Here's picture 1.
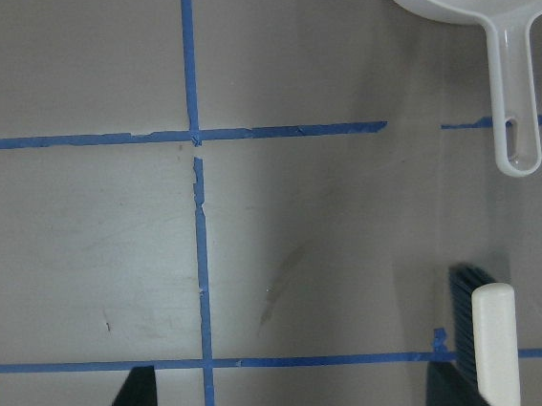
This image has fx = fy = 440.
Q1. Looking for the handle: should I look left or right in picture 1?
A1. right

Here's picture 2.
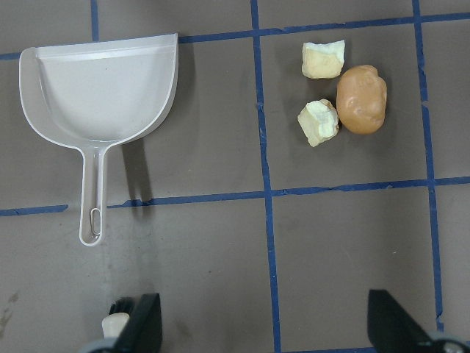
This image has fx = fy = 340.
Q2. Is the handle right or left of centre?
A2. left

